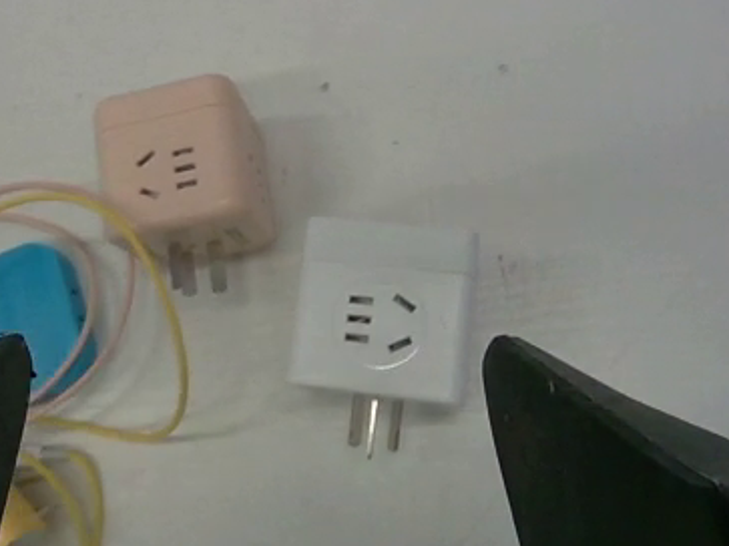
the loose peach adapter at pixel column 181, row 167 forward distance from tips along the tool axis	129 millimetres.
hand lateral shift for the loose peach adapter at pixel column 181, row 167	28 millimetres left.
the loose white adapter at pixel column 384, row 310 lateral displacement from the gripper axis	41 millimetres right.
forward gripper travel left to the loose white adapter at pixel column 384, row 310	72 millimetres.
